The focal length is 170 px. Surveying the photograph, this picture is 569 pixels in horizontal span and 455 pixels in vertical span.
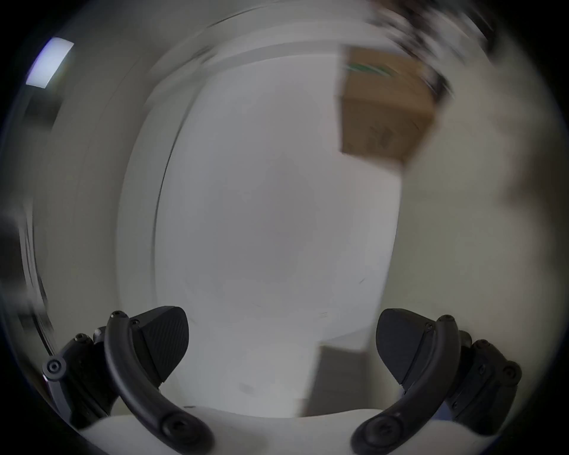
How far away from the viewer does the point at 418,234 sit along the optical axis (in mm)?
642

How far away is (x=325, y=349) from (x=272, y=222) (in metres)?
1.156

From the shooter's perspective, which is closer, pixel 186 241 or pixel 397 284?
pixel 397 284

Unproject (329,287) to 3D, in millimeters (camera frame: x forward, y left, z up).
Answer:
(1149, -328, -428)

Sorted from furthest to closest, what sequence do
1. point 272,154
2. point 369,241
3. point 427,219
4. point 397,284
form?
point 272,154, point 369,241, point 397,284, point 427,219

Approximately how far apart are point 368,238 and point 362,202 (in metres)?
0.250

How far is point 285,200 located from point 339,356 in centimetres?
137.1

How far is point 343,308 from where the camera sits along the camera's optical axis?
1.111 metres

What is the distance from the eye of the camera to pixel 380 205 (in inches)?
40.44

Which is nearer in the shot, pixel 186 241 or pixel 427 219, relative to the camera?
pixel 427 219

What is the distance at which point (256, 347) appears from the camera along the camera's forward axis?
1.301 m

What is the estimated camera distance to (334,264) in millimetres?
1141

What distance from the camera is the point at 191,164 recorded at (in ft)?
4.910

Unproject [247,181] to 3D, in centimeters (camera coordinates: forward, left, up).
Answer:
(130.9, 29.9, 37.8)

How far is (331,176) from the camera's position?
114.5 centimetres

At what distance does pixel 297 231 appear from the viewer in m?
1.232

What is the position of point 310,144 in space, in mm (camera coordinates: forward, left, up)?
(1186, -197, 644)

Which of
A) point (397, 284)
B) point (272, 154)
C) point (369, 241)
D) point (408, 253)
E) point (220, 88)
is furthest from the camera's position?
point (220, 88)

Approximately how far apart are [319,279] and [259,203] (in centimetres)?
74.1

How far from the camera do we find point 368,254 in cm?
105.9

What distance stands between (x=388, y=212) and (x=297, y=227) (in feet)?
2.148

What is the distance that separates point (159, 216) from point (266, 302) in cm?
155.4

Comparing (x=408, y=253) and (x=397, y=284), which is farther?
(x=397, y=284)
